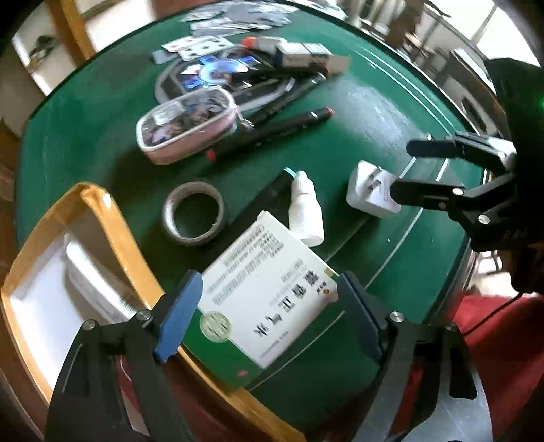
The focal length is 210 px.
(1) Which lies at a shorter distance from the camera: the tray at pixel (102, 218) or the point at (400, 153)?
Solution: tray at pixel (102, 218)
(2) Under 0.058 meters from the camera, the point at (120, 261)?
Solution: no
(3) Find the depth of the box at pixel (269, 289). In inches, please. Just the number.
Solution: 4.7
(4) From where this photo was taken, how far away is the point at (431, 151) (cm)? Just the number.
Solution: 14.8
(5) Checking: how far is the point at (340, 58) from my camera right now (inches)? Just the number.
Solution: 8.7
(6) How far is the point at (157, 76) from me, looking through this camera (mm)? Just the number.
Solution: 224
